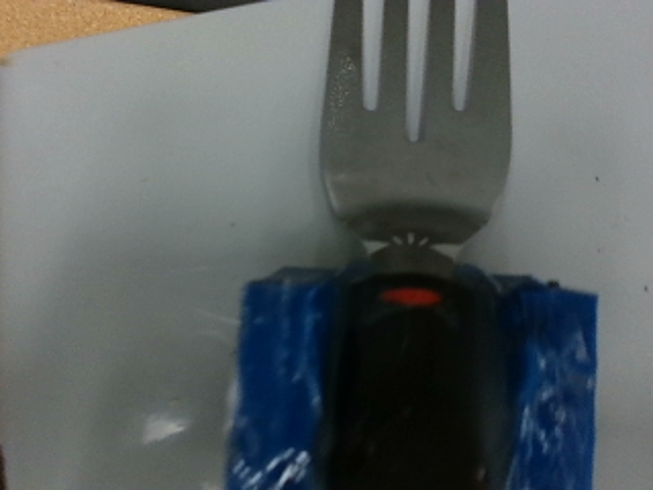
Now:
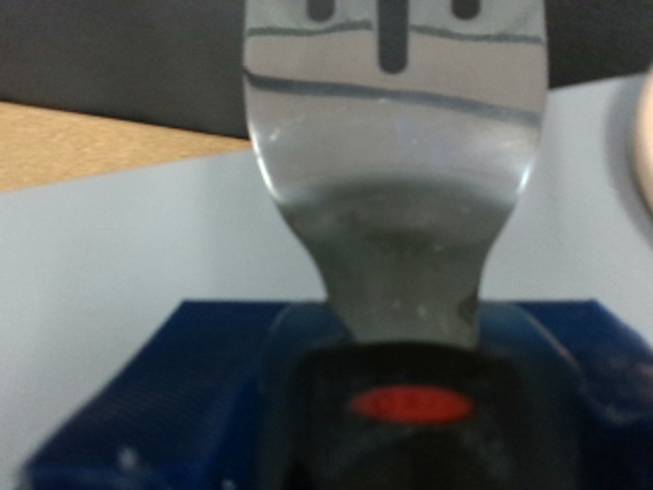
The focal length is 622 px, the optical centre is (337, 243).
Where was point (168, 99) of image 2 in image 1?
out of view
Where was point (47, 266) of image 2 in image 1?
[92, 125]
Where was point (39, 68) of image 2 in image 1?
out of view
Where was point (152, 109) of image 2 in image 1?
out of view
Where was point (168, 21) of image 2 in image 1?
out of view
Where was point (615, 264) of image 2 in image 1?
out of view
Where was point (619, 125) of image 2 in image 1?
out of view
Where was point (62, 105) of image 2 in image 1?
out of view
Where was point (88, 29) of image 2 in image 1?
out of view
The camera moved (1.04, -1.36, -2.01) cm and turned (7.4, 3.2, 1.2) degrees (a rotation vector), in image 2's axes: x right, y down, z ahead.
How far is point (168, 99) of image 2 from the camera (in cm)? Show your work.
Match in image 1: out of view, so can't triangulate
Depth: about 45.3 cm
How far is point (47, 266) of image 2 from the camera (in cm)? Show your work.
Match in image 1: (92, 125)
Lens distortion: small
Without the rotation = (92, 125) rotated by (-7.4, -3.2, -1.2) degrees = (53, 210)
Disparity in y = 210 - 266 = -56 px
Pixels from centre = 210 - 243 = -33 px
Depth = (focal length * move down - pixels from centre * move ahead) / disparity = (622 * (-1.36) - (-33) * (-2.01)) / (-56) = (-845.92 - 66.33) / (-56) = -912.25 / (-56) = 16.3 cm
